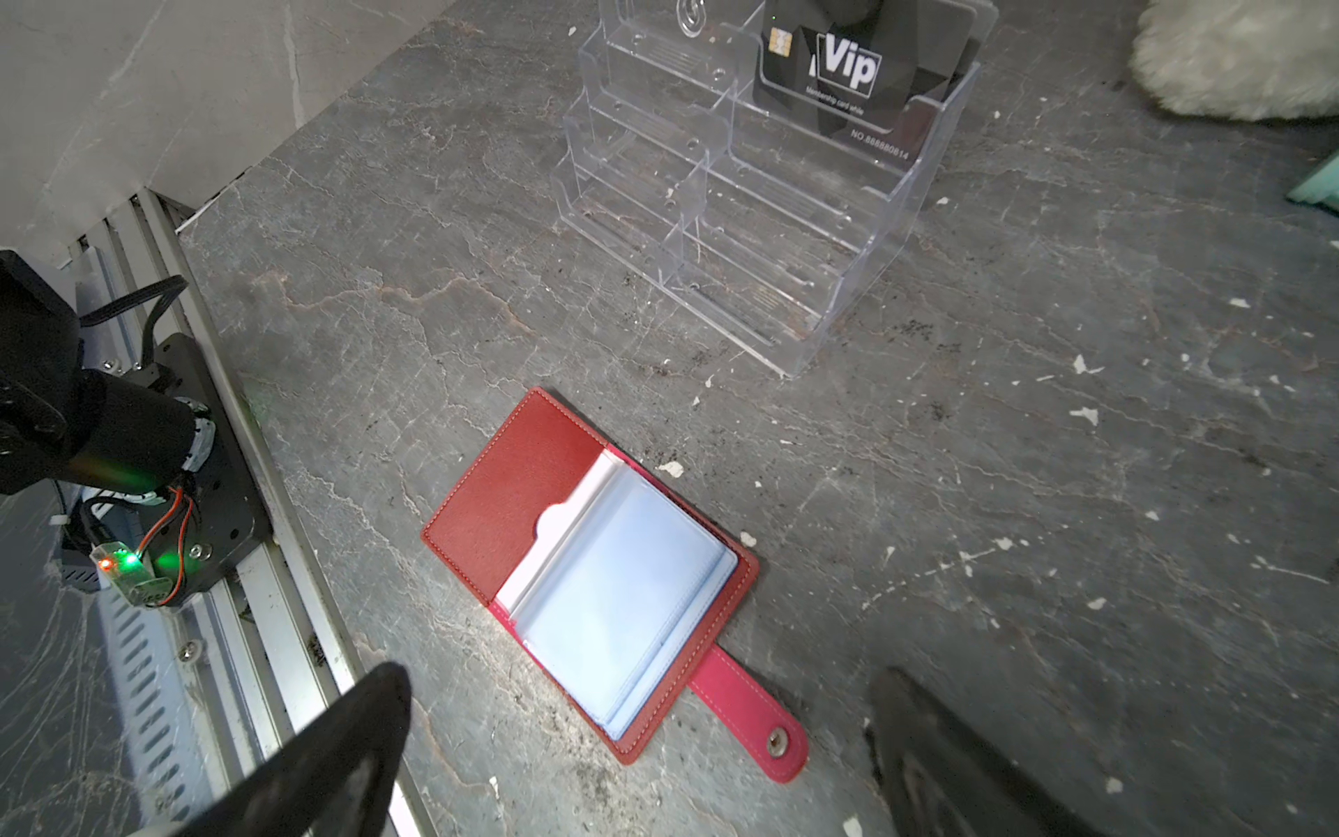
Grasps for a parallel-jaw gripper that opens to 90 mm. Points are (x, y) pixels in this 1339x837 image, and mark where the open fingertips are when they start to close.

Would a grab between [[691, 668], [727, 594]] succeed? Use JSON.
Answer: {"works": false, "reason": "misses"}

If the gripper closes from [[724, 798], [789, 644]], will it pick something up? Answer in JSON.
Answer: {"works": true}

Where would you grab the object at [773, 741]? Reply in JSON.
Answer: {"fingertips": [[723, 760], [780, 665]]}

